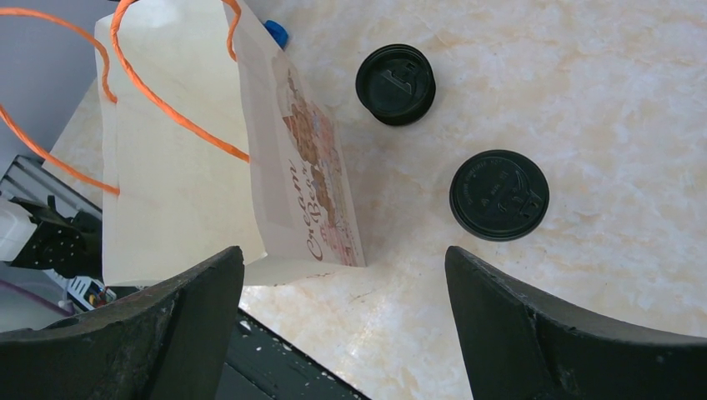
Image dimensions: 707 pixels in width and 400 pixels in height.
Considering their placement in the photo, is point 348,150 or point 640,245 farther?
point 348,150

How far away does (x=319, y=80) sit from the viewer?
53.2 centimetres

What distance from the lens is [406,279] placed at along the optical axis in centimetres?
44.1

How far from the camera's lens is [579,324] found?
0.07 metres

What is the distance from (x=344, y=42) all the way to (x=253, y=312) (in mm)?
408

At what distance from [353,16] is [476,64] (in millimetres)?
200

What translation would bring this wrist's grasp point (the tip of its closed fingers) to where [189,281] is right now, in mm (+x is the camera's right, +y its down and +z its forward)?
(-42, 2, -48)

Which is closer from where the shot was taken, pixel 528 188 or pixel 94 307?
pixel 528 188

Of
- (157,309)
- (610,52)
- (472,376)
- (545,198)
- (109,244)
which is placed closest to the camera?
(157,309)

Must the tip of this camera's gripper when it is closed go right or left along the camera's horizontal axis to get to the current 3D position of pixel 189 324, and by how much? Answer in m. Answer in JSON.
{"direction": "left", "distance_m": 0.040}

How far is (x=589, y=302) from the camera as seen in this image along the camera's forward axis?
387 mm

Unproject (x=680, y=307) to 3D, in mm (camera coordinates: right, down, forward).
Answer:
(336, 108, 366)

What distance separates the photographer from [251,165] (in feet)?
0.70

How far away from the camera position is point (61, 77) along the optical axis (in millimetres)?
662

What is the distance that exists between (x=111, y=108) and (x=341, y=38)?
36.1 centimetres

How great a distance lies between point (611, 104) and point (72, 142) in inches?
32.82

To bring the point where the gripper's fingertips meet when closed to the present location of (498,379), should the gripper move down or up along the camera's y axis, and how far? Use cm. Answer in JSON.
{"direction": "down", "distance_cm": 2.7}

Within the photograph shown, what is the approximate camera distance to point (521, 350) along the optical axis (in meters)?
0.08

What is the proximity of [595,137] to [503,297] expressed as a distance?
16.61 inches

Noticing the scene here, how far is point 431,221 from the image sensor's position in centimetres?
44.8

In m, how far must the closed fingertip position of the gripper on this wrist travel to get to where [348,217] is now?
0.29

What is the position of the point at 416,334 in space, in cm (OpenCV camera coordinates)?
(7.4, 15.6, 42.4)

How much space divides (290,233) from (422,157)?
0.27 metres

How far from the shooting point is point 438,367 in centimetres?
41.1

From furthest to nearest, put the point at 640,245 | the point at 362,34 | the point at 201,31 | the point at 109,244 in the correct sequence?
1. the point at 362,34
2. the point at 640,245
3. the point at 201,31
4. the point at 109,244

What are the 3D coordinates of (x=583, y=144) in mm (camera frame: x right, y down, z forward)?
(271, -68, 422)

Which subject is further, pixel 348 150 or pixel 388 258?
pixel 348 150
